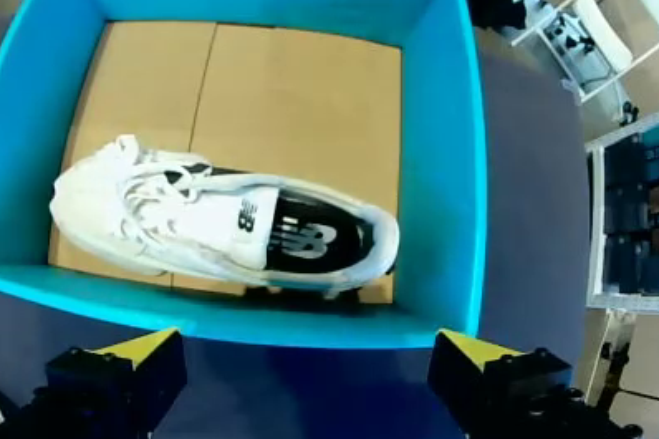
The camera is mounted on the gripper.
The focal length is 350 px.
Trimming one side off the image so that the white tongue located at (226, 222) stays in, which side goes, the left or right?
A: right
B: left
A
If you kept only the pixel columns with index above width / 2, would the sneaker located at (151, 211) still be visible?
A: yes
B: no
B
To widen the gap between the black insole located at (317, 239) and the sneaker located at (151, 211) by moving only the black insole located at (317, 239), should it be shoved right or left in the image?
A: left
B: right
B
